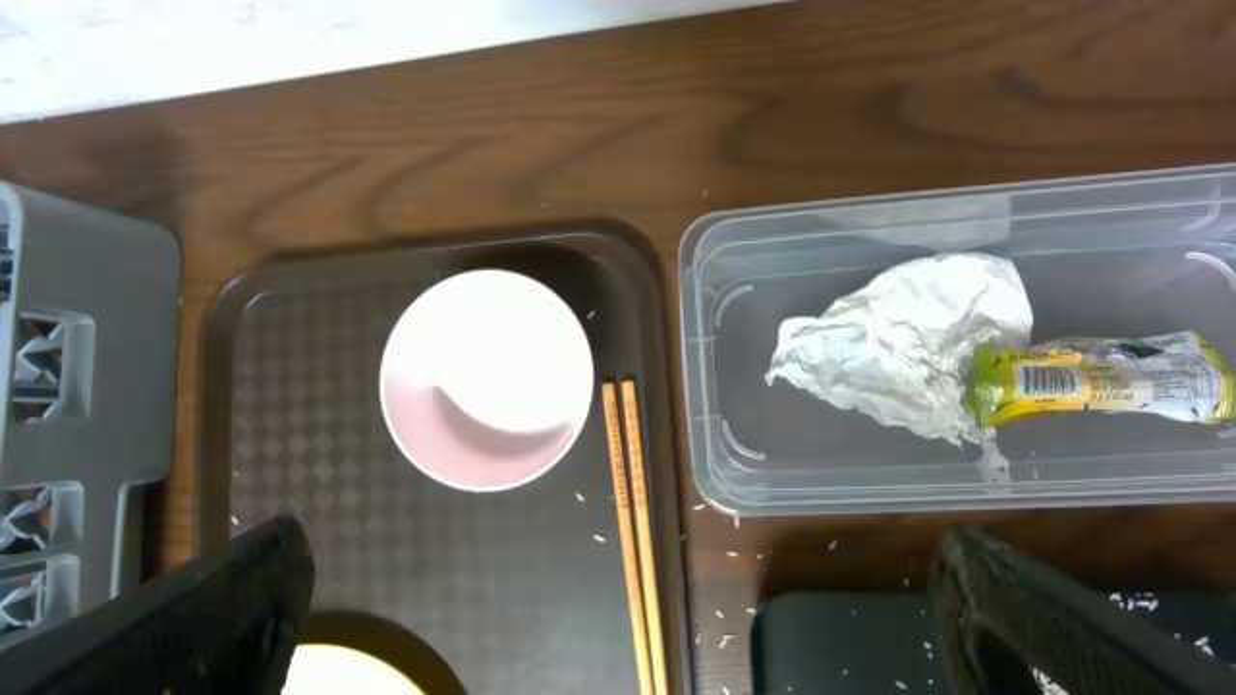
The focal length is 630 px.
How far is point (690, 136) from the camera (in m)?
0.40
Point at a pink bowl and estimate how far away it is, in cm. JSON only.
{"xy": [487, 358], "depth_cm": 38.4}
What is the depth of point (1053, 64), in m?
0.37
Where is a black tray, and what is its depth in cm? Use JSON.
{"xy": [487, 570], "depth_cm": 37.4}
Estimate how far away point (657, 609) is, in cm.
35.4
